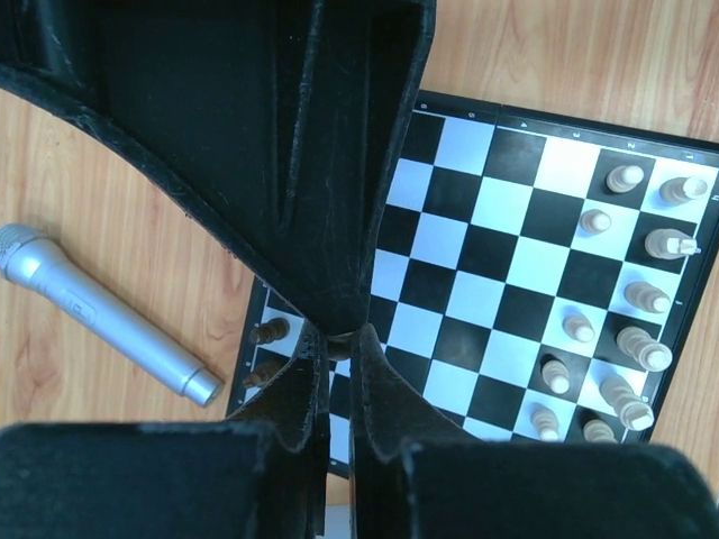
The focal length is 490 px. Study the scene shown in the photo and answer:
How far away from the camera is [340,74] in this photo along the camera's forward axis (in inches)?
3.91

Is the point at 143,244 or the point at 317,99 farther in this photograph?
the point at 143,244

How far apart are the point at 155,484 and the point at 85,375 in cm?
47.1

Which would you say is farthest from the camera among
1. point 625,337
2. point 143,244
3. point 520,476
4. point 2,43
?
point 143,244

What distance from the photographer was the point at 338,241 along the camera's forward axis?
0.372ft

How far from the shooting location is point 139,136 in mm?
80

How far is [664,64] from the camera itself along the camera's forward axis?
30.0 cm

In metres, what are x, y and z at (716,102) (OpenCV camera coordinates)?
(0.214, -0.100, 0.295)

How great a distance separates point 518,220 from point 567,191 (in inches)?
1.33

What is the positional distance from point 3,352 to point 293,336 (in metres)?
0.31

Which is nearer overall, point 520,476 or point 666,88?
point 520,476

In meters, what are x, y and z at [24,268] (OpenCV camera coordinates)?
(-0.274, 0.000, 0.387)

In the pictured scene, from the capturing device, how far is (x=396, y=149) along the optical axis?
0.11m

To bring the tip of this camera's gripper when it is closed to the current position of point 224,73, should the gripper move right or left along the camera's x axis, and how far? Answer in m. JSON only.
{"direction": "left", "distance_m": 0.019}

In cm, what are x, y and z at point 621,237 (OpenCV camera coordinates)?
(16.0, -1.9, 29.9)

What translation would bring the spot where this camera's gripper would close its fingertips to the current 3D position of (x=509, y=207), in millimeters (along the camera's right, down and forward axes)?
(101, -59, 165)

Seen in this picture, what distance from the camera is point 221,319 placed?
391 mm

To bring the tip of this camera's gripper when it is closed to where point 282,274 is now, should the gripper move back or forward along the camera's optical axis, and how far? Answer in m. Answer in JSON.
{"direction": "back", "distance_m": 0.042}

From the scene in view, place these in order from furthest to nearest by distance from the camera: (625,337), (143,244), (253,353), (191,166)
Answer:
(143,244)
(253,353)
(625,337)
(191,166)

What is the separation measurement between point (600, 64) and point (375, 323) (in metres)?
0.22

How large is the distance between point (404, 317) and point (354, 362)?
0.752 ft

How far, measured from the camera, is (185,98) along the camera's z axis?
85 mm

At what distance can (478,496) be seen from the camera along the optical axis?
32mm

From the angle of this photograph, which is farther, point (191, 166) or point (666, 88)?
point (666, 88)

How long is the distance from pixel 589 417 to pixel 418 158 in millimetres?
200

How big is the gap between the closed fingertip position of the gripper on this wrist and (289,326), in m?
0.22

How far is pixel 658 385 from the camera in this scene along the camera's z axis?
0.30 meters
